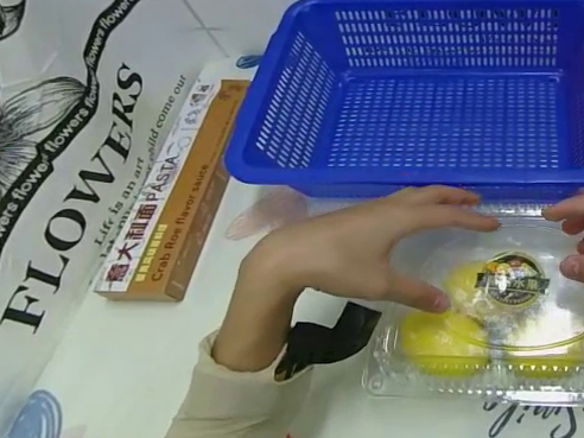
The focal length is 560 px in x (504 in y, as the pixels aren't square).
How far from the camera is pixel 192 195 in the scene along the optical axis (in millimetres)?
612

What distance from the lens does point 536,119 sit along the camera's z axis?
1.827ft

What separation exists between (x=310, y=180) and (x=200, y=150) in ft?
0.423

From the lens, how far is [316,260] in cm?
36.1

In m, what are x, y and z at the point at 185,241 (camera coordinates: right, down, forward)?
(-0.092, 0.020, 0.593)

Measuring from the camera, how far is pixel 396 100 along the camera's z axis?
2.069 feet

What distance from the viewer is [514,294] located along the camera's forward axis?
0.397 m

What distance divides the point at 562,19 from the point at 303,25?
0.935 feet

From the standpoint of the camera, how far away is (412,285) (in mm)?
391

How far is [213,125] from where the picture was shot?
656 mm

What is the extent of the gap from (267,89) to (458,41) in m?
0.222

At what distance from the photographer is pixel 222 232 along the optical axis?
622 mm

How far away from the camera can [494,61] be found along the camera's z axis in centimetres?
60.3

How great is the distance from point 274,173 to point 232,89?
17.9 centimetres

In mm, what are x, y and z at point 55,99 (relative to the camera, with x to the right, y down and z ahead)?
(-194, -118, 567)

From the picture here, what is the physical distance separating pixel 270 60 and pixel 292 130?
0.079 meters

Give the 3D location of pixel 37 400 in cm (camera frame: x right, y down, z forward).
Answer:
(-19.5, 16.1, 59.1)
